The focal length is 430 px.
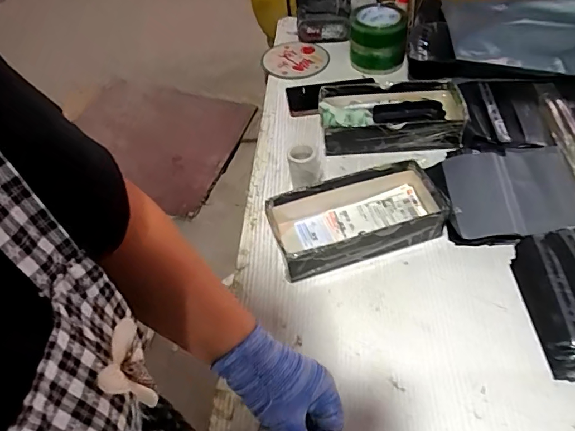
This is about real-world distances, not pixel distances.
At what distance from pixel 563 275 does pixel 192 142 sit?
1.872 meters

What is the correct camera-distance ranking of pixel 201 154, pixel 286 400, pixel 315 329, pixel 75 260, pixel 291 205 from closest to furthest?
pixel 75 260
pixel 286 400
pixel 315 329
pixel 291 205
pixel 201 154

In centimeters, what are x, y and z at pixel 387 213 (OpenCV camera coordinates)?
(13.9, -0.3, 58.5)

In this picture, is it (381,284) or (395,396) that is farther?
(381,284)

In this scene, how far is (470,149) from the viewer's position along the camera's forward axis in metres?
0.623

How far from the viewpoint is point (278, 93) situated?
0.794 meters

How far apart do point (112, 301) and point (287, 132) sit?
1.664 feet

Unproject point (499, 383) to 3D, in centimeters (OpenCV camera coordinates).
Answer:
(22.3, 17.7, 42.3)

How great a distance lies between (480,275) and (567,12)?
58.0 centimetres

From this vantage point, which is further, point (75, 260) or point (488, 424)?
point (488, 424)

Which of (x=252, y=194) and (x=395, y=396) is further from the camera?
(x=252, y=194)

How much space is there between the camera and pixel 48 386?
0.701 ft

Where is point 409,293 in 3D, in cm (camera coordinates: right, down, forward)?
(14.8, 9.5, 50.9)

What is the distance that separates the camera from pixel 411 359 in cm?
45.2

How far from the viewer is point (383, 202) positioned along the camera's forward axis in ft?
1.943

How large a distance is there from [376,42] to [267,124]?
0.274m

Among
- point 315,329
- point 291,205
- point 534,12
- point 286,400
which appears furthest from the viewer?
point 534,12

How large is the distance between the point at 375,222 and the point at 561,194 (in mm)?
266

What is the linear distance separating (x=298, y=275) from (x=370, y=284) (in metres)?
0.090

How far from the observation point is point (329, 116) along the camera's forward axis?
65.6 centimetres

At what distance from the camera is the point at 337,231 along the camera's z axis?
1.889 feet

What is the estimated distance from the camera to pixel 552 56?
0.753m

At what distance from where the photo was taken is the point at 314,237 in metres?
0.579
